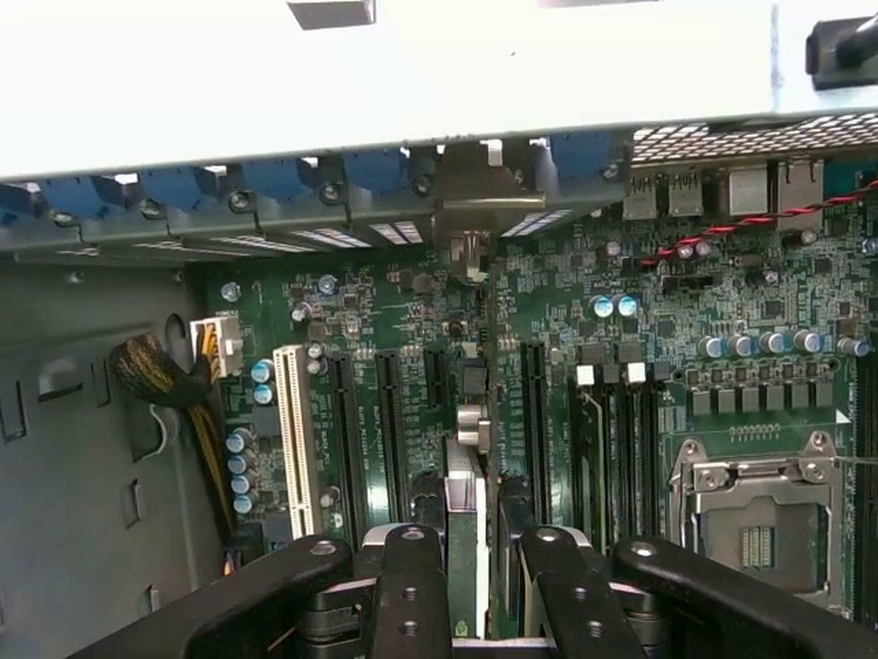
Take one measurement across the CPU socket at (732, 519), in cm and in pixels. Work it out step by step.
Physical size: about 7.7 cm
Opposite edges: (668, 518), (841, 521)
Apparent size = sqrt((841 - 668)^2 + (521 - 518)^2) = 173 px
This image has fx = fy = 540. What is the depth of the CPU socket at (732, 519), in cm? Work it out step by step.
Depth = focal length * physical size / apparent size = 540 * 7.7 / 173 = 24.0 cm
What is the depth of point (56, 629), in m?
0.142
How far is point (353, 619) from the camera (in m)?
0.099
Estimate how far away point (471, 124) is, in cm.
7.7
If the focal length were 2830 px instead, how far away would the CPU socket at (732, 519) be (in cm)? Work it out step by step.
Depth = focal length * physical size / apparent size = 2830 * 7.7 / 173 = 126.0 cm
